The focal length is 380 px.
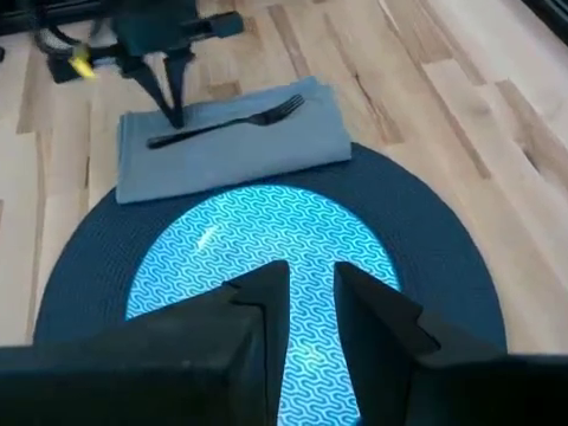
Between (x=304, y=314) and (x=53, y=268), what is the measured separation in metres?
0.230

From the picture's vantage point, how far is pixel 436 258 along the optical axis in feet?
1.094

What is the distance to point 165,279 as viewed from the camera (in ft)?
1.018

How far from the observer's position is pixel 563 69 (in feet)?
1.502

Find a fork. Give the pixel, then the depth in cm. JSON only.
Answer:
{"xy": [245, 121], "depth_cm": 42.2}

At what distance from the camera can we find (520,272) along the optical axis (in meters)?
0.330

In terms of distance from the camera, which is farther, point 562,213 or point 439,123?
point 439,123

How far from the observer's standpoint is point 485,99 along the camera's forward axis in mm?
436

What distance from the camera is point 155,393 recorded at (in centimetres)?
3.4

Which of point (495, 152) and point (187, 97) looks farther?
point (187, 97)

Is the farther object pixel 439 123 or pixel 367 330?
pixel 439 123

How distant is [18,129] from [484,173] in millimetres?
515

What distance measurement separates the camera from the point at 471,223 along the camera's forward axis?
1.169 feet

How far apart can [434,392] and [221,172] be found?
1.143ft

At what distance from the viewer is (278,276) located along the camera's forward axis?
9.4cm

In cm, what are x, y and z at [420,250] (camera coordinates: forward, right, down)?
(33.8, 11.9, 3.2)

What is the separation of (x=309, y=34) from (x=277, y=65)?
0.073 metres

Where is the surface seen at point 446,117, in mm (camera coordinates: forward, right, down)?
(425, 178, -104)

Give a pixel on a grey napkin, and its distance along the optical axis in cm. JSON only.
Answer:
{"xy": [245, 160], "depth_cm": 39.4}
